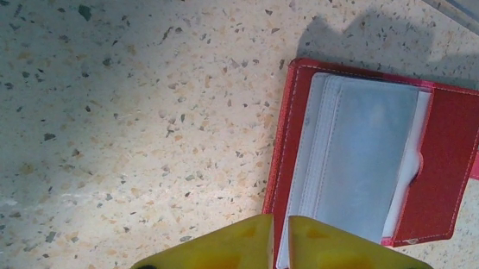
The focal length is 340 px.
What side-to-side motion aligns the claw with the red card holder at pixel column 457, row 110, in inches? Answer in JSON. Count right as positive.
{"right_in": 4.3}

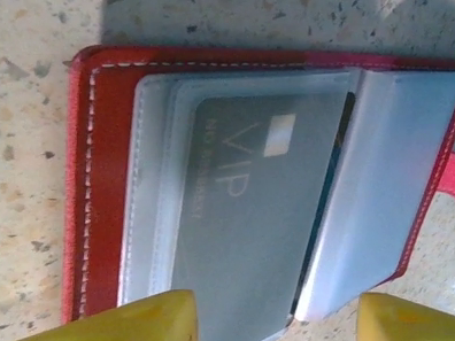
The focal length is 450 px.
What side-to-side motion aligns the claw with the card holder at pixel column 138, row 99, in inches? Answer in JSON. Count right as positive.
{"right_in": -1.0}

